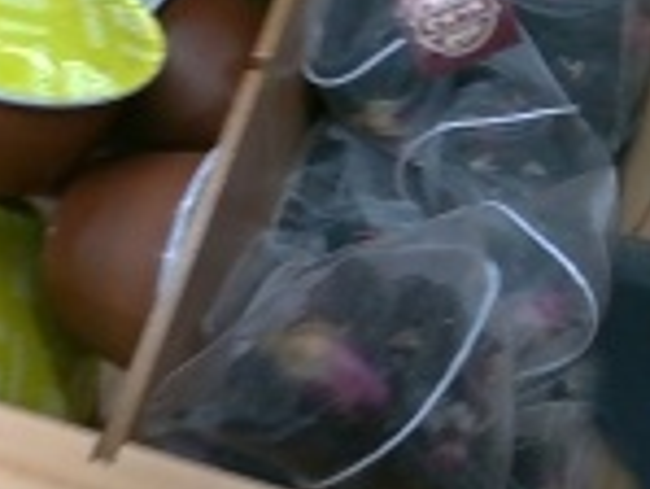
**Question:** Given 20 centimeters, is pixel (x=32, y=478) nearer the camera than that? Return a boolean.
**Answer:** true

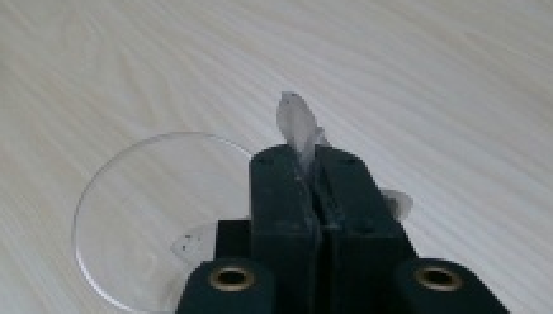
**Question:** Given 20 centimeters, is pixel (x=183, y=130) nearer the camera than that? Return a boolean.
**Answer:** false

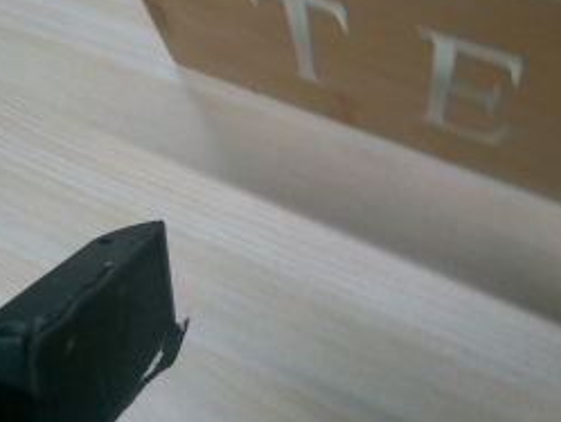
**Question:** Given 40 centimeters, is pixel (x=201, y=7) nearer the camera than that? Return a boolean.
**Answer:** true

